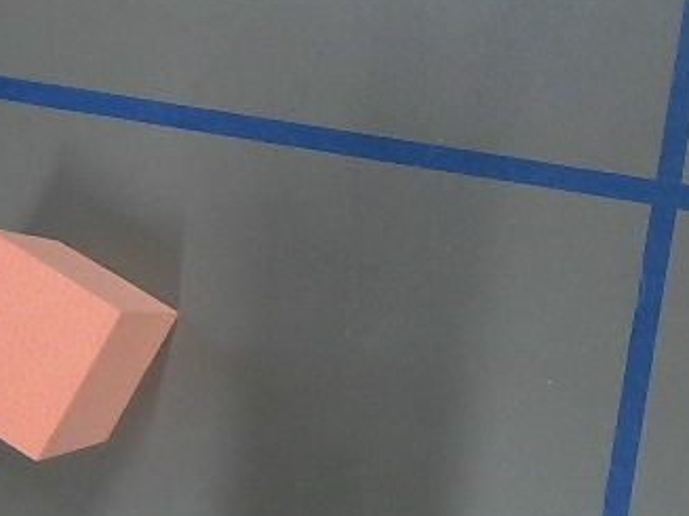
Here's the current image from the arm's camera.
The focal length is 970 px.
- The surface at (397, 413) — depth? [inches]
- Approx. 16.0 inches.
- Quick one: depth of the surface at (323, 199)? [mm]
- Approx. 419 millimeters.
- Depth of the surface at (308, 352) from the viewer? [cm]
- Approx. 41.5 centimeters.
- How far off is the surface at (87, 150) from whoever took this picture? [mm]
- Approx. 438 millimeters.
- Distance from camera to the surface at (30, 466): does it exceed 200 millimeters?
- Yes.
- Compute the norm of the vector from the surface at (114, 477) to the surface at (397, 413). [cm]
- Approx. 12.4 centimeters.
